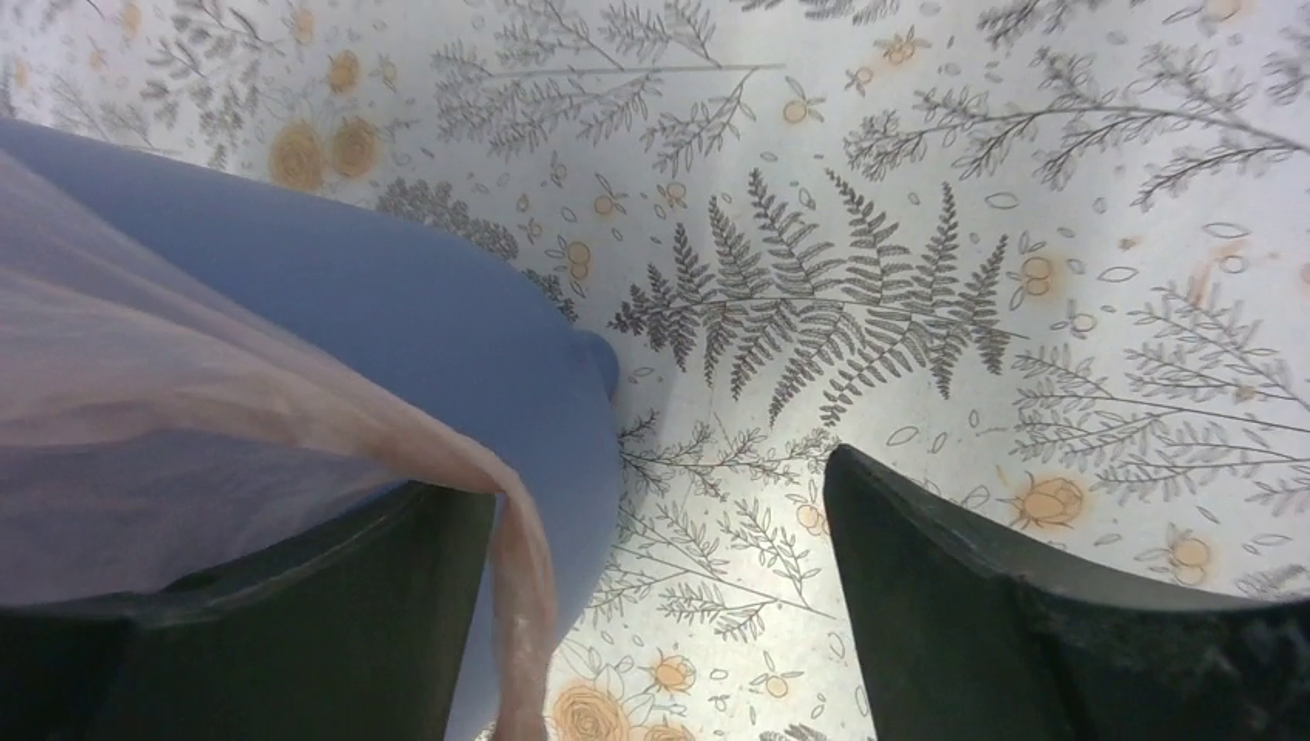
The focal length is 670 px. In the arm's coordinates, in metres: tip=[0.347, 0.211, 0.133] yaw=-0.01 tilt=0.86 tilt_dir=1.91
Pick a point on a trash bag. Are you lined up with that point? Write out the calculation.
Trash bag: pixel (161, 500)
Where the gripper would land if lowered vertically: (783, 397)
Error right in the image: about -0.053 m
Error up in the image: about 0.004 m
Image right, in the arm's axes = (cos(yaw), sin(yaw)) = (cos(-0.01), sin(-0.01)) = (1.000, -0.010)
Image up, in the arm's axes = (-sin(yaw), cos(yaw)) = (0.010, 1.000)
Move = error right * image right + error up * image up = -0.053 * (1.000, -0.010) + 0.004 * (0.010, 1.000) = (-0.053, 0.005) m
Target = tip + move = (0.347, 0.211) + (-0.053, 0.005) = (0.294, 0.216) m
Distance to move = sqrt((-0.053)^2 + 0.005^2) = 0.053 m
Lined up (within 0.02 m)? 0.053 >= 0.02, so no
